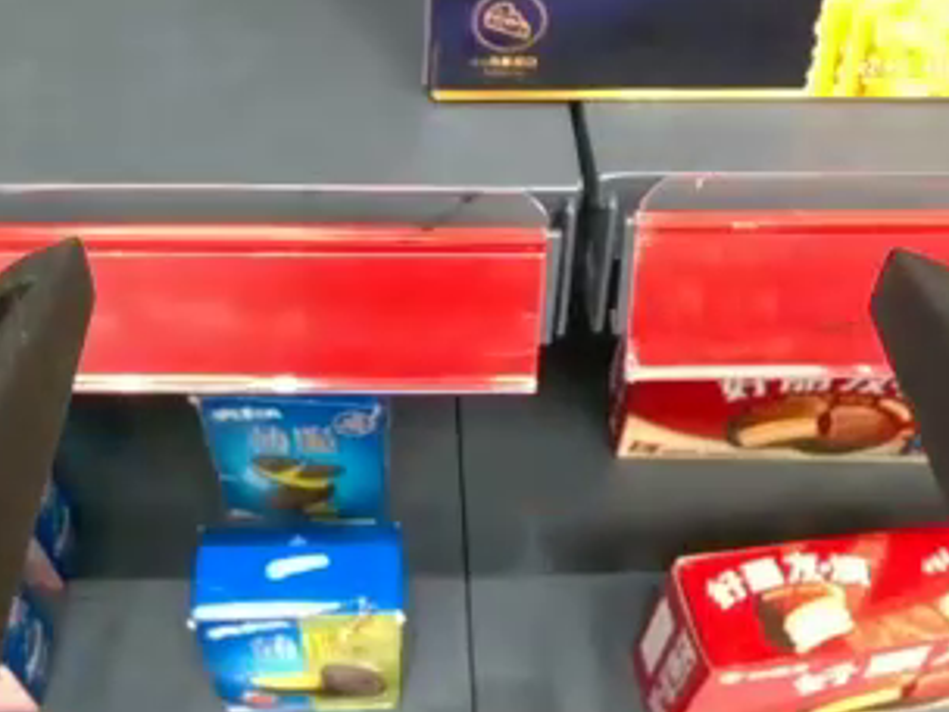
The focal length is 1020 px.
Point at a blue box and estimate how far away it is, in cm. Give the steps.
Location: (301, 588)
Edges: (191, 618), (404, 618)
Apparent size = 404 − 191 = 213 px
Actual size ≈ 9.8 cm
Distance from the camera = focal length × actual size / apparent size = 1020 × 9.8 / 213 = 46.9 cm
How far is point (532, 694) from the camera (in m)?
0.565
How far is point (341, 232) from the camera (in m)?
0.225
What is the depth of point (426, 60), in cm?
23.8
